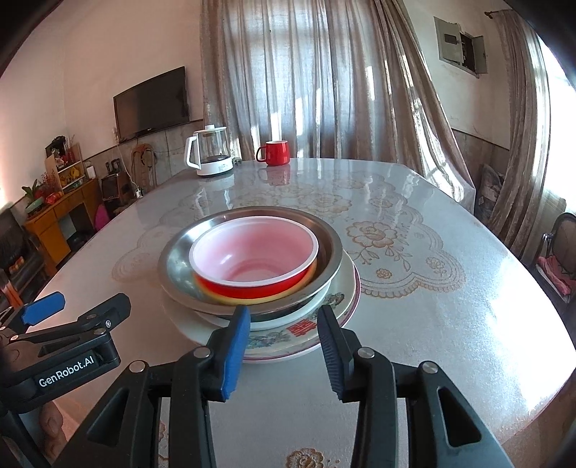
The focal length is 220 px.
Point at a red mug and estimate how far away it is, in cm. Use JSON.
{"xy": [277, 152], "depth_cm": 71.9}
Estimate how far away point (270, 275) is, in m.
0.233
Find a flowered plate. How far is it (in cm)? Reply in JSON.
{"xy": [297, 338], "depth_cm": 15.6}
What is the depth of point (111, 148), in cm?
176.4
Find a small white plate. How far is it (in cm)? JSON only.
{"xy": [283, 320], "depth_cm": 16.2}
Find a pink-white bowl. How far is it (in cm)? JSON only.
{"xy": [251, 251], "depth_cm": 24.3}
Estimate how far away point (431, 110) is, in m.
1.249
